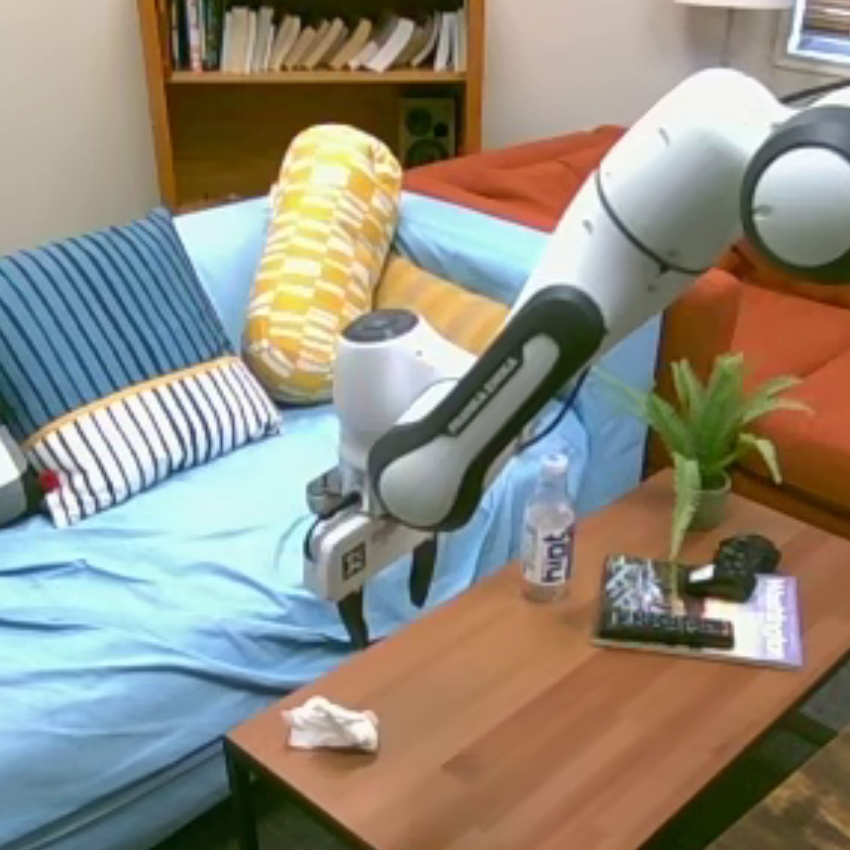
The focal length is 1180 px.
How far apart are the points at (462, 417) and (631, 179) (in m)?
0.21
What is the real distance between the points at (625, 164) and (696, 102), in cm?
6.1
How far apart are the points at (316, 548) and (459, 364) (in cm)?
21.5
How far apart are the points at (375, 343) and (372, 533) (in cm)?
20.0
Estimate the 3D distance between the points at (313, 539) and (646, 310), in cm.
37.8
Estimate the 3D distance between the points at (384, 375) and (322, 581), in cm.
20.6
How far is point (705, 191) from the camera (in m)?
0.78
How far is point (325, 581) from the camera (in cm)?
109.5
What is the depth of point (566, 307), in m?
0.84
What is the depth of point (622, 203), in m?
0.80
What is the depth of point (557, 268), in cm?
84.5
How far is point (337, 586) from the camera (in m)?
1.11
